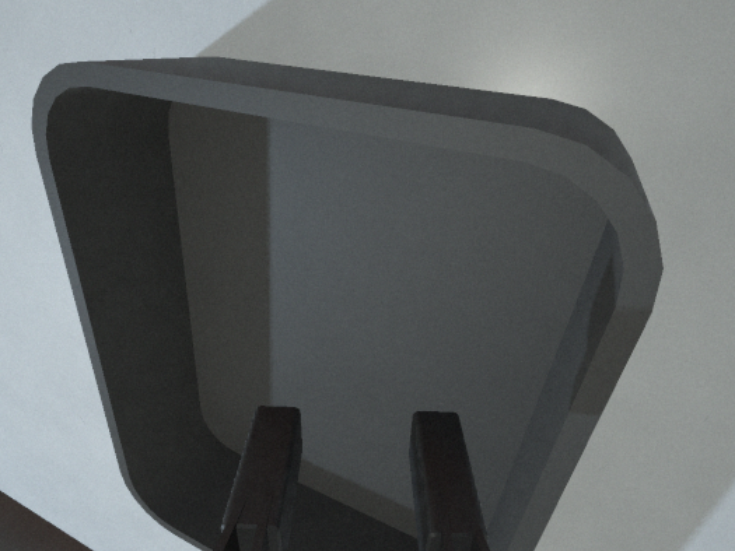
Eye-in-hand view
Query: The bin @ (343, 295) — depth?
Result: 21.0 cm
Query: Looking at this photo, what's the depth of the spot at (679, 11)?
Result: 13.0 cm
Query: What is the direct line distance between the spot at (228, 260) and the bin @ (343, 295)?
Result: 6.5 cm
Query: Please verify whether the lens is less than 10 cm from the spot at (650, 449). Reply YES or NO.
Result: NO
